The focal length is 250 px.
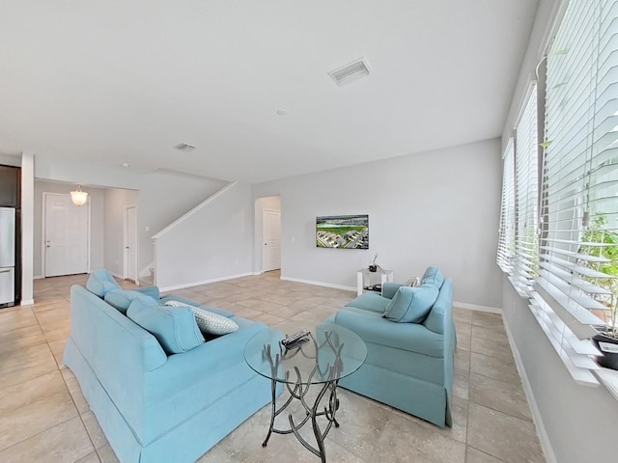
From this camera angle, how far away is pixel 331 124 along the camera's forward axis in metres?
3.29

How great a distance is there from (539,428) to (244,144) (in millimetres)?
4380

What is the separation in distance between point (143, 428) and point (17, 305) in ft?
17.8

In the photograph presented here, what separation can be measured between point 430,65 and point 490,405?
279cm

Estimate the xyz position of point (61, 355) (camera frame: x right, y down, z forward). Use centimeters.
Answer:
(-271, 136, 272)

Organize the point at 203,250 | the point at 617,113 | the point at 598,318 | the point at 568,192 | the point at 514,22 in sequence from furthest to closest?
1. the point at 203,250
2. the point at 514,22
3. the point at 568,192
4. the point at 598,318
5. the point at 617,113

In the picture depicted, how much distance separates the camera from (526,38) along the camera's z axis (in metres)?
1.87

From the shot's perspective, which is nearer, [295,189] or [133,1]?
[133,1]

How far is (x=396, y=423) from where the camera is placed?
1731 mm

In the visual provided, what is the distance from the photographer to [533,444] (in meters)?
1.57

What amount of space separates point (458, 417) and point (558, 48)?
2414mm

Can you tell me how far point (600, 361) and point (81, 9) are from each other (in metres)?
3.19

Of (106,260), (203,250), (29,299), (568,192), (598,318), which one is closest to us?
(598,318)

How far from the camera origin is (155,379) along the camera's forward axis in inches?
50.9

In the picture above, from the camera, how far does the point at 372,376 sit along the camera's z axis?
6.40 feet

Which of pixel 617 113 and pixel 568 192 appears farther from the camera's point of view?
pixel 568 192

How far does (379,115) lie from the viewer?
302cm

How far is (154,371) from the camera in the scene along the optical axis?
1297mm

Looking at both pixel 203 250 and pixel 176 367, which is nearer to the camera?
pixel 176 367

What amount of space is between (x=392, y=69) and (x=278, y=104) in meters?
1.21

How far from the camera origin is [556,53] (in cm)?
133

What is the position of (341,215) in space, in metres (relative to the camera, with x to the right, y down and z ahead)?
(0.72, -0.36, 5.58)

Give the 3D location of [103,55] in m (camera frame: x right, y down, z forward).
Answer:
(-1.62, -1.39, 1.97)
